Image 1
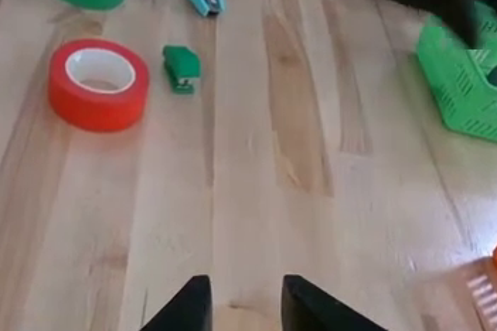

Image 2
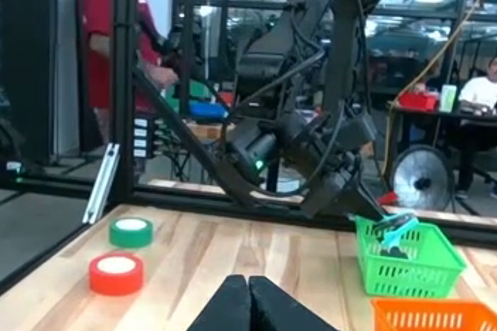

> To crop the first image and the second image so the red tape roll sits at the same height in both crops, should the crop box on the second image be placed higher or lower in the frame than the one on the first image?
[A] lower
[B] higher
[A] lower
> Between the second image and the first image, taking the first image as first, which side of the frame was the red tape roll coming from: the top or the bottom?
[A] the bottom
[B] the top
[B] the top
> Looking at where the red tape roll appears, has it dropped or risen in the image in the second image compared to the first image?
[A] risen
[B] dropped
[B] dropped
